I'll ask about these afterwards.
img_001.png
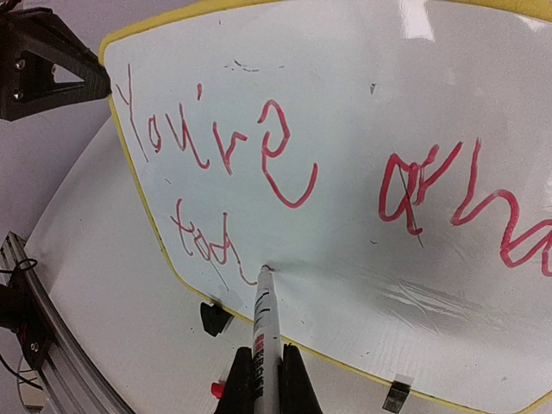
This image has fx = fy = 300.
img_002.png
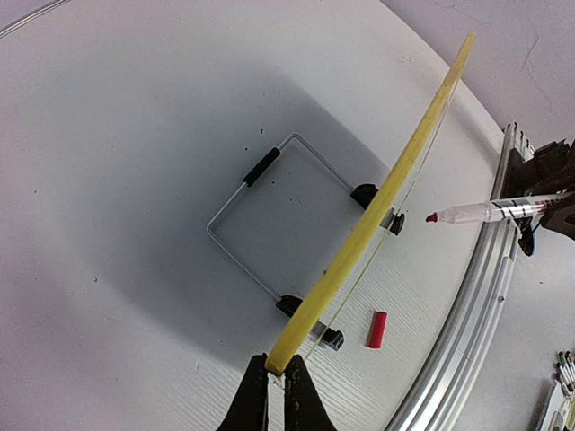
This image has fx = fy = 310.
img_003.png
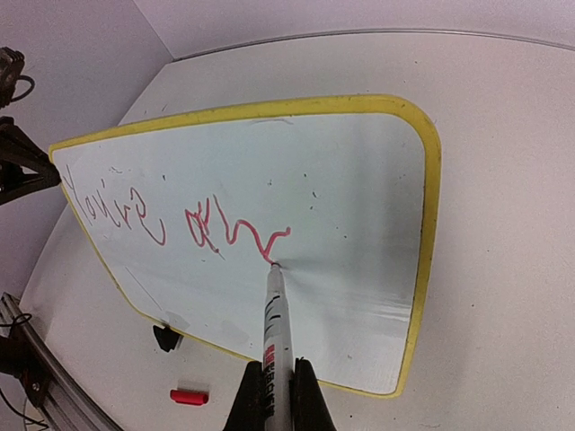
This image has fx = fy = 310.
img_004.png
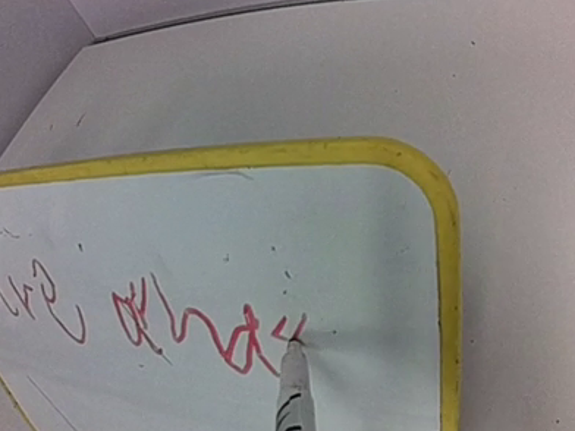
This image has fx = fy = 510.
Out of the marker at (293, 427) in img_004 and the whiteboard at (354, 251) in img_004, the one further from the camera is the whiteboard.
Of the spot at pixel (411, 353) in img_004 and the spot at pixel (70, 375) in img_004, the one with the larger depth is the spot at pixel (70, 375) in img_004.
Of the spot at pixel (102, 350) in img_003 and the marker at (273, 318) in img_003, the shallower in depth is the marker at (273, 318) in img_003.
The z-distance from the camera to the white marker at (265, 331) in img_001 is 9.8 centimeters.
